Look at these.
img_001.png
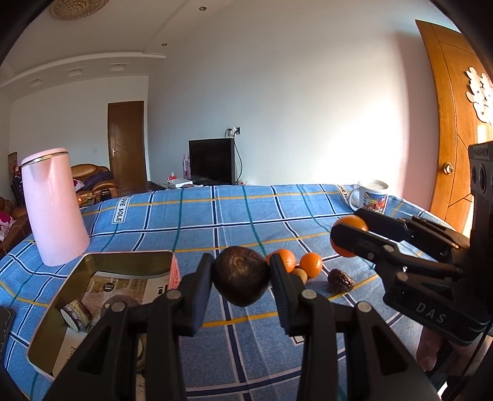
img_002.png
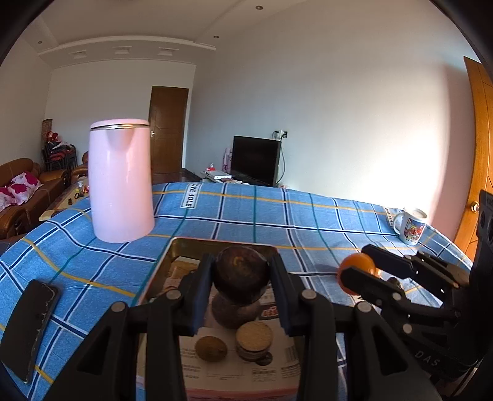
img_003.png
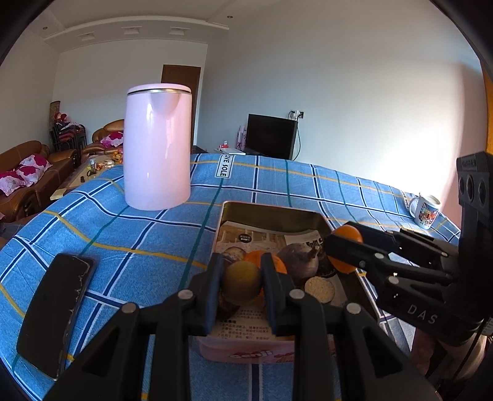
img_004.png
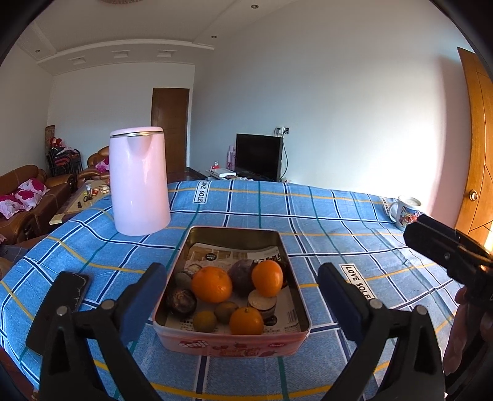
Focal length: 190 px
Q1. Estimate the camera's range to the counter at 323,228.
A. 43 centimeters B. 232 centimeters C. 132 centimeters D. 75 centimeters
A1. A

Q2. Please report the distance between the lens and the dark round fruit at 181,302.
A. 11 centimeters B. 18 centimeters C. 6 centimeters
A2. B

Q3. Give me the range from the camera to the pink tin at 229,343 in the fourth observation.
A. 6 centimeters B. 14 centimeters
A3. B

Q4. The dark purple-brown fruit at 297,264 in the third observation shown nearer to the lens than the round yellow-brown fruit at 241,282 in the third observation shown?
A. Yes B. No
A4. B

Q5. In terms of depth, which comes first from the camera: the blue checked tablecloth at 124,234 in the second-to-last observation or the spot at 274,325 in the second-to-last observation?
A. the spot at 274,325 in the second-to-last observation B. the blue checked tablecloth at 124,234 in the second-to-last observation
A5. A

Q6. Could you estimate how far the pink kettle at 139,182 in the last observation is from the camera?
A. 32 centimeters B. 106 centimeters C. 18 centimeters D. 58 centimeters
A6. A

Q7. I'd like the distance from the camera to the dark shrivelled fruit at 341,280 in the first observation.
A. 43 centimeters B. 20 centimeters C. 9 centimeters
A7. B

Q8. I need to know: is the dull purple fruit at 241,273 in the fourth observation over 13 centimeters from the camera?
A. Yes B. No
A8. A

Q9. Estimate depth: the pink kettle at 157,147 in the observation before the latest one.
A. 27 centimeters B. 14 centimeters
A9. A

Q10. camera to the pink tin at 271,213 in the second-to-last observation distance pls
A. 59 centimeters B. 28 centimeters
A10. B

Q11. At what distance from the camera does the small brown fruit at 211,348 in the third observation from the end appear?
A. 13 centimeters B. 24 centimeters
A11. A

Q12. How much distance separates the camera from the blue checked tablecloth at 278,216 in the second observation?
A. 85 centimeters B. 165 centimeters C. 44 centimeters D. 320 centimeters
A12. C

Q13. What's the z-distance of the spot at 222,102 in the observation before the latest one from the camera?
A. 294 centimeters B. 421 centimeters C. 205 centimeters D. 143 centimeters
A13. A

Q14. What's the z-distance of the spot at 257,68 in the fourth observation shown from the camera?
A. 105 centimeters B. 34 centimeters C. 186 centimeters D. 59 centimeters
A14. C

